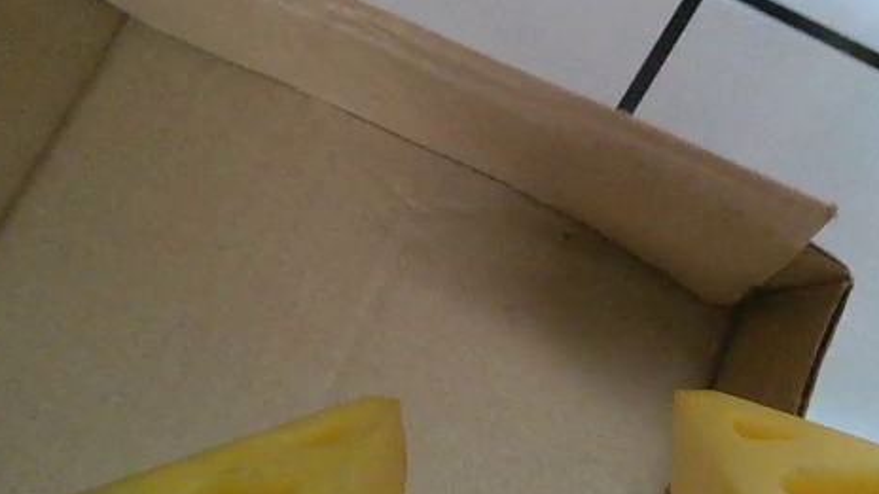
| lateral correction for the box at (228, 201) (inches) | 2.7 to the left |
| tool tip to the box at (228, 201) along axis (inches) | 3.1 |
